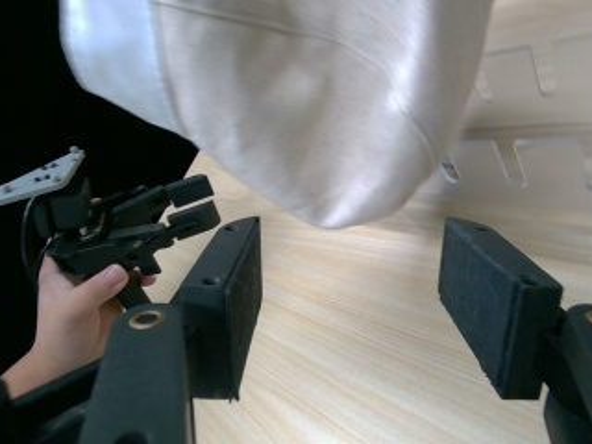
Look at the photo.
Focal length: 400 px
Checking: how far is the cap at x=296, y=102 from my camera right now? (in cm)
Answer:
13.9 centimeters.
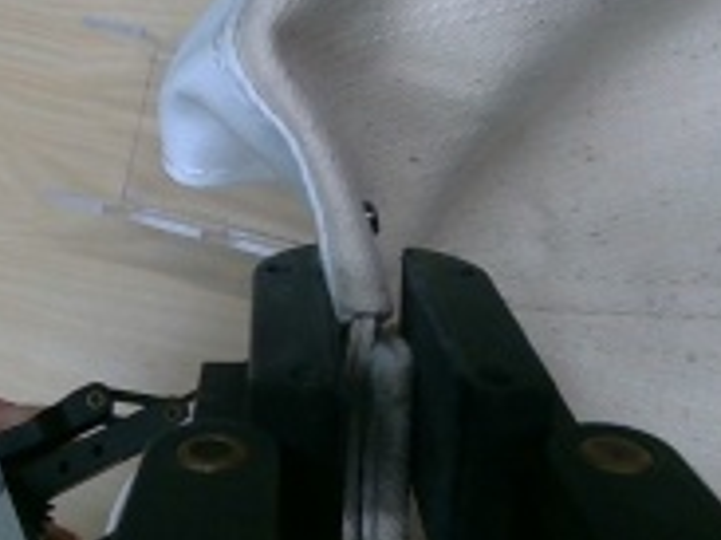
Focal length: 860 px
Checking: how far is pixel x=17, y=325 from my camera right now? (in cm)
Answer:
38.5 centimeters.
